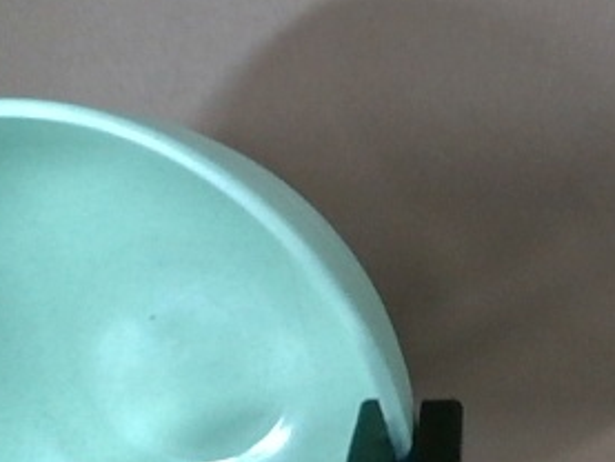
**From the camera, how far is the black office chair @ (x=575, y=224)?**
This image doesn't seem to have a black office chair in it.

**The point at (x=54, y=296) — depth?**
20.9 cm.

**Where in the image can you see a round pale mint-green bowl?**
(x=23, y=349)

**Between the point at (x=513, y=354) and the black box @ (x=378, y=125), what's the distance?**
No black box in view, so I can't say.

